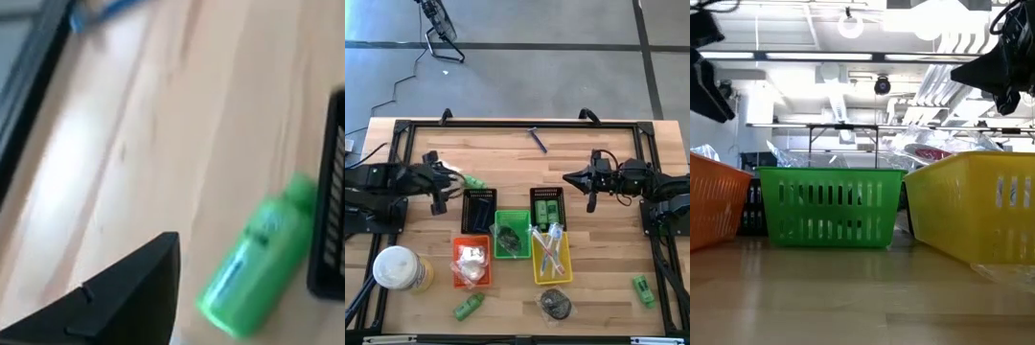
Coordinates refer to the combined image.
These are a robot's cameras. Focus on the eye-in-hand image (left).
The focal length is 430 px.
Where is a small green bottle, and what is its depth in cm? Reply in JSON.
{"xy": [255, 272], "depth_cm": 23.6}
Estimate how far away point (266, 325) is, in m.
0.246
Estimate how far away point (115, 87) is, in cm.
36.9
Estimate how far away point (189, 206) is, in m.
0.296
